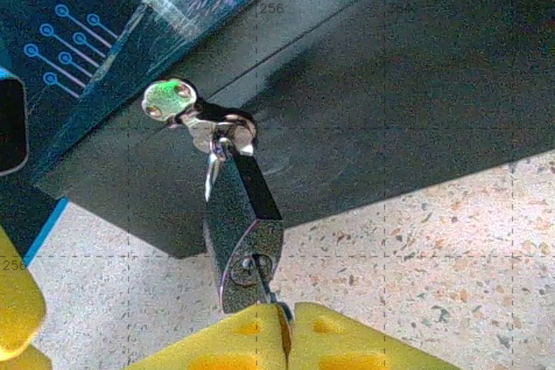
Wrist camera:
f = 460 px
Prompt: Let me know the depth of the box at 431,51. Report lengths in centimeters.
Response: ~10.8 centimeters

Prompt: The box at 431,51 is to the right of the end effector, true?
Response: Yes

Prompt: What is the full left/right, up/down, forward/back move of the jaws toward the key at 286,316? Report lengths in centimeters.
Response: Left 0.0 centimeters; up 0.9 centimeters; back 0.5 centimeters

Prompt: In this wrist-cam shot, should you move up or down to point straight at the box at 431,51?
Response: Up

